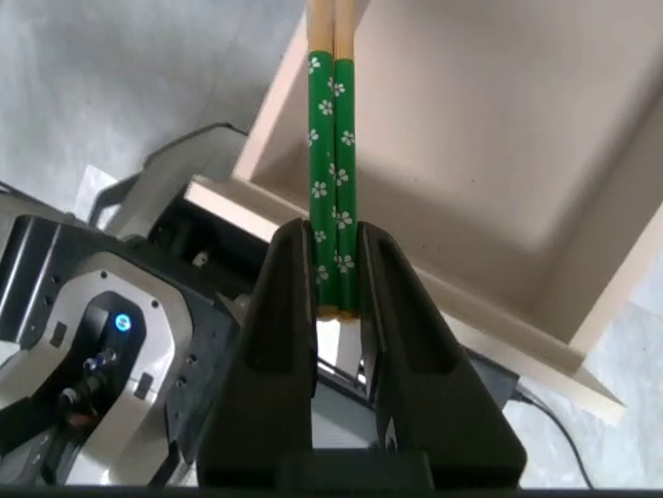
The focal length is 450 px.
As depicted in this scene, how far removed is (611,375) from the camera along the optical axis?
874 millimetres

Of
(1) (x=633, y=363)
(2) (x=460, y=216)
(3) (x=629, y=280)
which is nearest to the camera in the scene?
(3) (x=629, y=280)

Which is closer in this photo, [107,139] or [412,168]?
[412,168]

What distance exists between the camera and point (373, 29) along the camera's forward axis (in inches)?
20.47

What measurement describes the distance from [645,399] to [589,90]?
2.166 feet

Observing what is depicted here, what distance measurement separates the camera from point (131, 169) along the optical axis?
96.9cm

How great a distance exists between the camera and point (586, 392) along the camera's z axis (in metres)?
0.367

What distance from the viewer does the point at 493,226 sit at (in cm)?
53.5

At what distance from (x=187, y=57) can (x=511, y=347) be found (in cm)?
84.6

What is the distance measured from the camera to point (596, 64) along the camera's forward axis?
0.481 meters

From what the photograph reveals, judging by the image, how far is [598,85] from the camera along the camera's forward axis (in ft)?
1.587

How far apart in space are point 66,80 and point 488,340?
1037 millimetres

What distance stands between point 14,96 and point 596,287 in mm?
1200

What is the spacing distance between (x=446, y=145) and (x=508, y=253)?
14.4 cm

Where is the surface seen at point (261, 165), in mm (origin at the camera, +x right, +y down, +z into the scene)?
(-71, -85, 456)

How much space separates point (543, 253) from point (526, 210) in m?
0.052

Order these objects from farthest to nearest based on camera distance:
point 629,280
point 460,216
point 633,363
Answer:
point 633,363 > point 460,216 > point 629,280

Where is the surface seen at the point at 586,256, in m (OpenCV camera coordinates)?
(0.247, 0.007, 0.456)

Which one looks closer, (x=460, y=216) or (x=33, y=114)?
(x=460, y=216)

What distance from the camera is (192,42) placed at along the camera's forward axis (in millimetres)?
910

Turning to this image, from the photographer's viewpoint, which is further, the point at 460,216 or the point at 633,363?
the point at 633,363

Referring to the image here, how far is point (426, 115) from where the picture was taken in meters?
0.528

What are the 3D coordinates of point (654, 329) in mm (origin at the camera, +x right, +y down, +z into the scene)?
(560, 141, 822)
